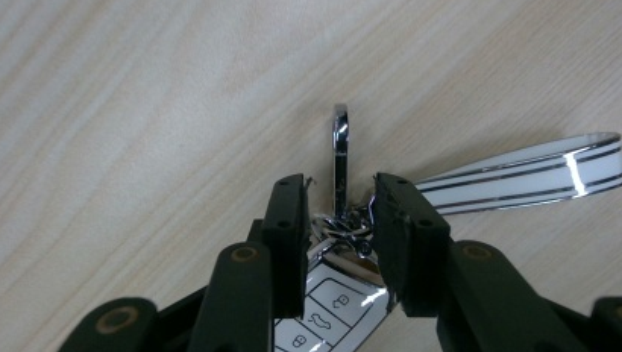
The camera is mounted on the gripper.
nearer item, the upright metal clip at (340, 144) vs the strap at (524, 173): The upright metal clip.
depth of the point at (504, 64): 12.0 centimeters.
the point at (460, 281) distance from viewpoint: 6.2 centimeters.
